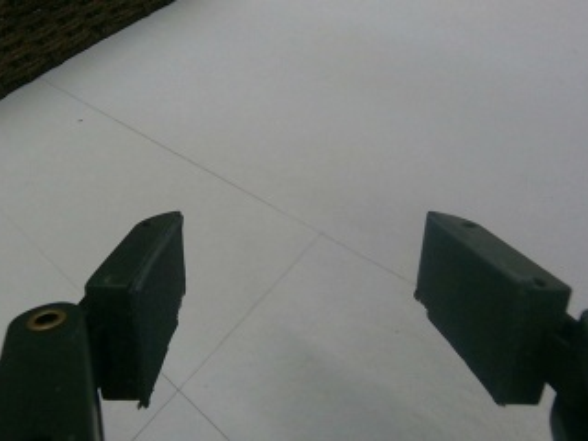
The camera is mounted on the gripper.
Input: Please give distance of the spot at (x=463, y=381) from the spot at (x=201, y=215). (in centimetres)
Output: approx. 13.7 cm
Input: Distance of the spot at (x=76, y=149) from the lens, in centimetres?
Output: approx. 24.9 cm
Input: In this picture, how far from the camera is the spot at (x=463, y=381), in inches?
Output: approx. 5.7 in
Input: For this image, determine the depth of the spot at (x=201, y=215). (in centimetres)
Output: approx. 20.5 cm
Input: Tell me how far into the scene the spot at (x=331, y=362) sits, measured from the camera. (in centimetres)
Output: approx. 15.3 cm
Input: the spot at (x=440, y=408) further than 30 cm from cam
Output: no
